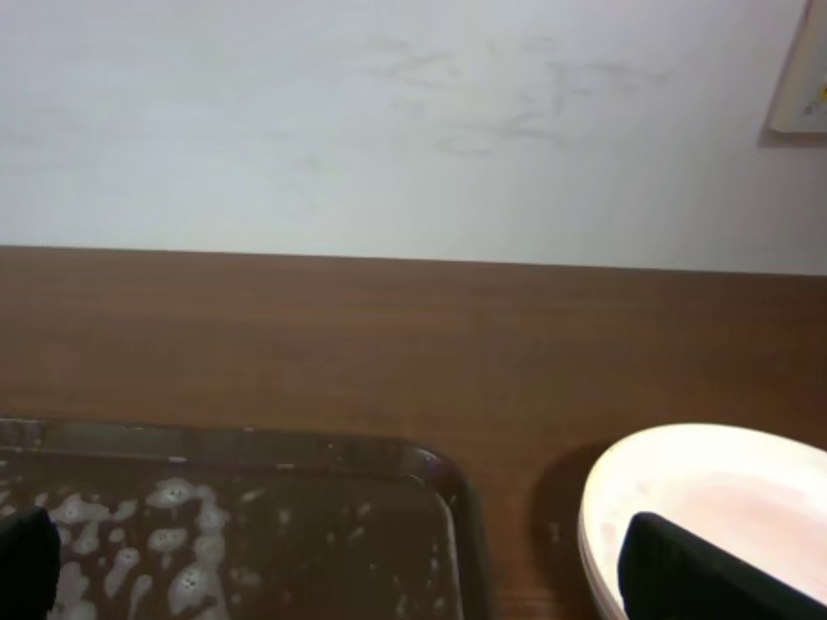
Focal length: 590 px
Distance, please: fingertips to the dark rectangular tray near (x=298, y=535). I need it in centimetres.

About 22.4 cm straight-line.

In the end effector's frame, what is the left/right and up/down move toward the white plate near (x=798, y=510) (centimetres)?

The in-plane displacement from the gripper axis to the white plate near (x=798, y=510) amounts to 24.8 cm to the right and 15.0 cm down.

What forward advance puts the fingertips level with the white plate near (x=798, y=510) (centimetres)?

Roughly 17.3 cm ahead of the tips.

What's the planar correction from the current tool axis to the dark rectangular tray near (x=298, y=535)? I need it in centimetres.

The gripper should go 2.0 cm to the left and 15.5 cm down.

